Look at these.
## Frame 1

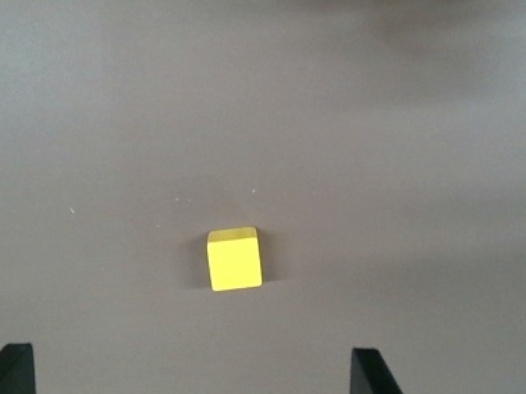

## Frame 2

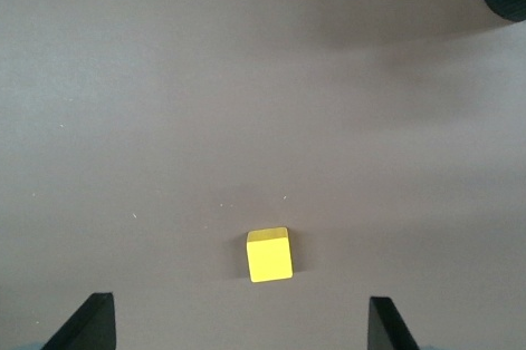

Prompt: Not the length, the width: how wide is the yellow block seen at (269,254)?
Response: 51 millimeters

